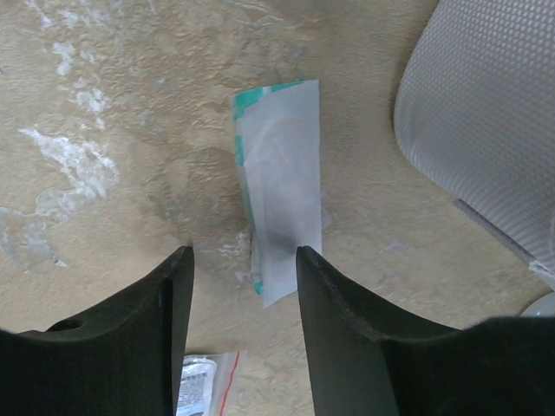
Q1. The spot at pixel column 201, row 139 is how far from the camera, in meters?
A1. around 0.130 meters

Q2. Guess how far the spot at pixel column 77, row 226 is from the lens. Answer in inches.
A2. around 5.3 inches

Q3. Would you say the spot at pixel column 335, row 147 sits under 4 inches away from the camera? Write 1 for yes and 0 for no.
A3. 0

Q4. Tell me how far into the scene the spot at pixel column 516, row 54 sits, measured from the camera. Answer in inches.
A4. around 3.6 inches

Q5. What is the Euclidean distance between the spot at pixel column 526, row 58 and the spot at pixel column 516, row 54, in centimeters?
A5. around 0.3 centimeters

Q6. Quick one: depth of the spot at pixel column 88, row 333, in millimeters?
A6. around 62 millimeters

